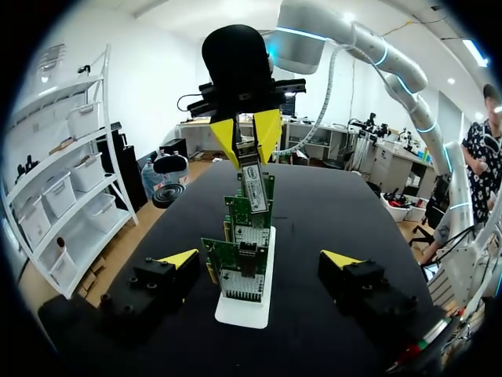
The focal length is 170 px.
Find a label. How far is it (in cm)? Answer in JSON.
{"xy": [252, 176], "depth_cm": 11.9}
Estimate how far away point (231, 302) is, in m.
0.215
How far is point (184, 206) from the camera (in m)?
0.438
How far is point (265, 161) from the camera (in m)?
0.117
